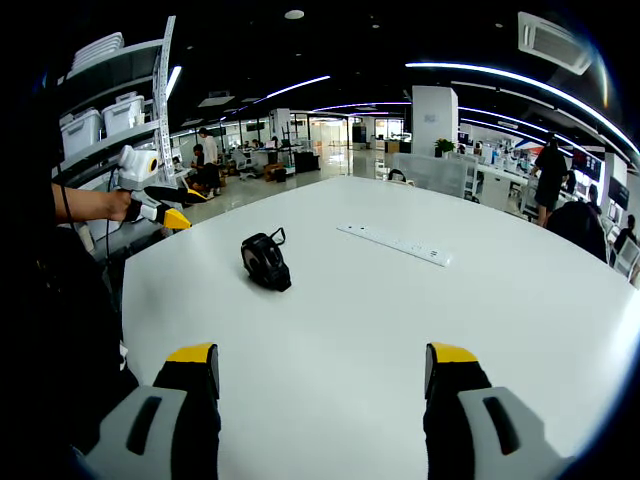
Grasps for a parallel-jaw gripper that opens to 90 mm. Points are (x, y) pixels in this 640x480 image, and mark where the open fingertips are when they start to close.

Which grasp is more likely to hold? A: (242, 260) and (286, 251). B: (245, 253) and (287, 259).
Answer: A

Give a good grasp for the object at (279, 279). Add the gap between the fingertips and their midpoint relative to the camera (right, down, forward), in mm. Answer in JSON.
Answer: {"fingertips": [[241, 264], [283, 245]], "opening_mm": 87, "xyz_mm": [-106, 13, 359]}

